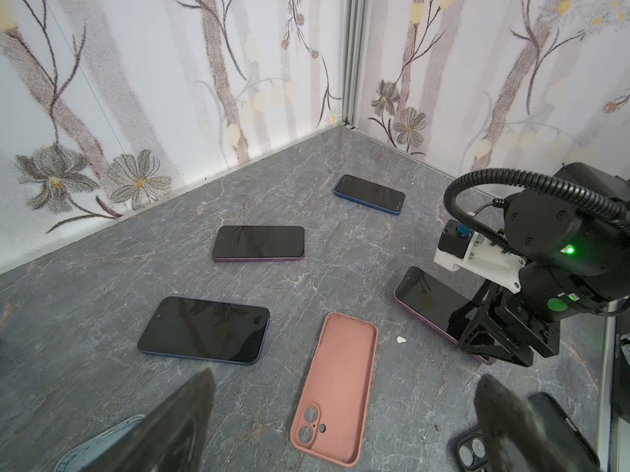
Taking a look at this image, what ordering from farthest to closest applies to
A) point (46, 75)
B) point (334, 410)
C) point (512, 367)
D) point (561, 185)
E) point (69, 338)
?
point (46, 75) → point (69, 338) → point (512, 367) → point (334, 410) → point (561, 185)

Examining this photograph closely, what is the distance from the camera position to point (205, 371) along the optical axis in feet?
0.315

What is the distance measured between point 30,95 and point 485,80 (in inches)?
31.21

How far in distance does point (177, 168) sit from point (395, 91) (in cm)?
58.1

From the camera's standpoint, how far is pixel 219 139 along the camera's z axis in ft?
1.997

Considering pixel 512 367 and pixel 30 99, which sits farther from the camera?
pixel 30 99

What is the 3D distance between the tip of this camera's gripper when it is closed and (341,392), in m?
0.248

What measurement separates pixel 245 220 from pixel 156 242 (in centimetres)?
14.3

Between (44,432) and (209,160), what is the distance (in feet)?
1.532

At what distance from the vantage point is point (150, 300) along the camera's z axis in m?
0.395

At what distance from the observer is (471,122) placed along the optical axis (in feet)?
1.997

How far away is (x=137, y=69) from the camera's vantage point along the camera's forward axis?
46.0cm

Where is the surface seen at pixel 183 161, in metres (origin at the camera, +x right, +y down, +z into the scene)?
(-0.267, -0.144, 0.576)

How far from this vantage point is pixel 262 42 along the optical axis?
0.575 meters

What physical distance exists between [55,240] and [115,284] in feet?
0.577

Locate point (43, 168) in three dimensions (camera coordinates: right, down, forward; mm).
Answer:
(-401, -95, 442)

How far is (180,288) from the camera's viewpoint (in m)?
0.408

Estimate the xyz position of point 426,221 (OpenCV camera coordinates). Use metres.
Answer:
(0.226, -0.027, 0.509)

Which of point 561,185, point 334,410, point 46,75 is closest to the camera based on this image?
point 561,185

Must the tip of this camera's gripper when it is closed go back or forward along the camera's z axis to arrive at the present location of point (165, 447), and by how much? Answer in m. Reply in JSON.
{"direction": "back", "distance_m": 0.017}

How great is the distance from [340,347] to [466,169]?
583 millimetres

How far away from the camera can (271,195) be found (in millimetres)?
557

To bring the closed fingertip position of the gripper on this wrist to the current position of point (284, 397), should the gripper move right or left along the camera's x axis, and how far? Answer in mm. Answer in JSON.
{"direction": "left", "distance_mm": 43}

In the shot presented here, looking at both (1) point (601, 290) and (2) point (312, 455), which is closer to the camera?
(1) point (601, 290)

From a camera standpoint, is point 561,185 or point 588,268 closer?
point 561,185

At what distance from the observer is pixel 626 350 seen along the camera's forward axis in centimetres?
31.5

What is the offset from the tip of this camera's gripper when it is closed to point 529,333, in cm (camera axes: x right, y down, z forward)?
(19.8, 3.9, 14.1)
